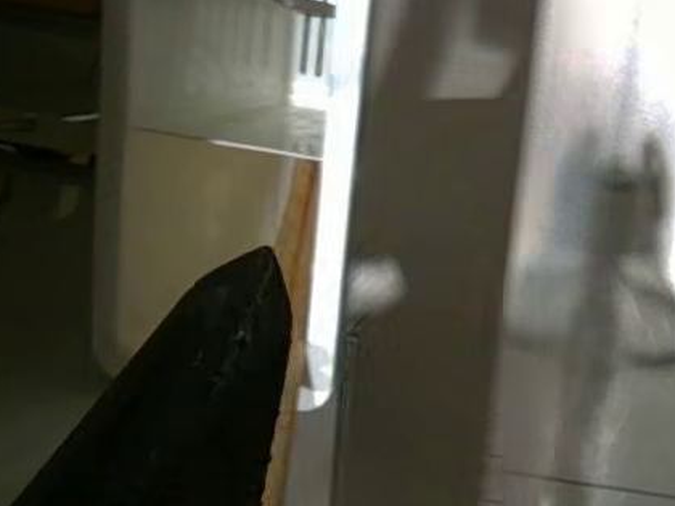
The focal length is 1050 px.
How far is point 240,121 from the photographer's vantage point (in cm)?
41.1

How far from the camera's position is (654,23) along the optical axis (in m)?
0.848

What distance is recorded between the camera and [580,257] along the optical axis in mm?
891

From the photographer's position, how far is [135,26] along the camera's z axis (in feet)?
1.139

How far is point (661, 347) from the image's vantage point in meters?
0.902

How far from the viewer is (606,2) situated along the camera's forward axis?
826 millimetres

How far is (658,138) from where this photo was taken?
86.5cm
